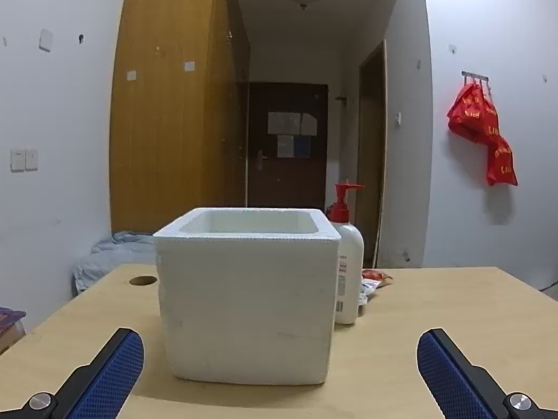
[request] From this photo, how wide is the white foam box at (246,279)? A rough figure will do.
[reply] 17 centimetres
[request] How far is the red snack bag at (500,156) from where the picture was taken? A rough figure will do.
[reply] 155 centimetres
[request] which one is more distant the white foam box at (246,279) or the bottle at (349,277)
[reply] The bottle
